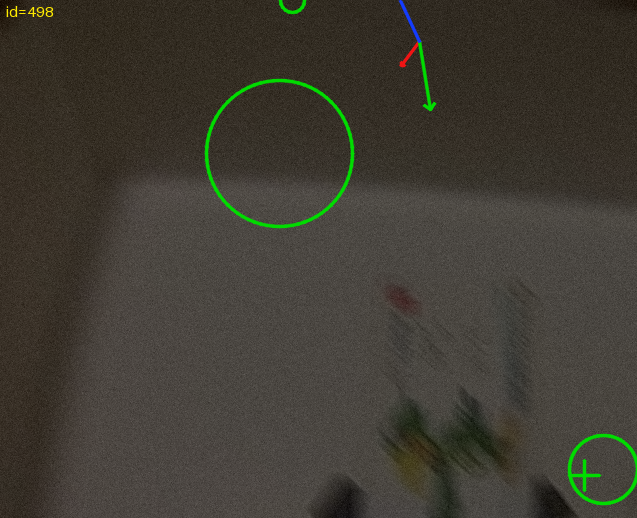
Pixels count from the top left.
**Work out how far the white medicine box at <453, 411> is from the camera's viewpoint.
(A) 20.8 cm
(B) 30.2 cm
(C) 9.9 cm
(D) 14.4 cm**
D

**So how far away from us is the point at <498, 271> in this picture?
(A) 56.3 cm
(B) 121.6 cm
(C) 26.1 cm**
C

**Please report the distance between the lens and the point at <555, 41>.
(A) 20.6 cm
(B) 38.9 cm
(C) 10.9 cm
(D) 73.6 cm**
A

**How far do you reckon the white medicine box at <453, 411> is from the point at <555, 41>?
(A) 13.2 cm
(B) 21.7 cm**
A

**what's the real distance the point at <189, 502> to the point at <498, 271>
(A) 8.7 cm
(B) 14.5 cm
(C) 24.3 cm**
B

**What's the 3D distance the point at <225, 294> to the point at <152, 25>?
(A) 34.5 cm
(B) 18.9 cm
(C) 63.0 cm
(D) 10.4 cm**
D

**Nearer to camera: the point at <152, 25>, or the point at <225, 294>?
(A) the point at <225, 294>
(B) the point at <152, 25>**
B

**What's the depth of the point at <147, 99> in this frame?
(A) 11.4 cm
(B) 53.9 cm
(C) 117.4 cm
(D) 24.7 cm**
D

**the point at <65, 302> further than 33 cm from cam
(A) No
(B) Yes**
A

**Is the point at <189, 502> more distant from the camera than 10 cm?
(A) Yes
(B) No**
A

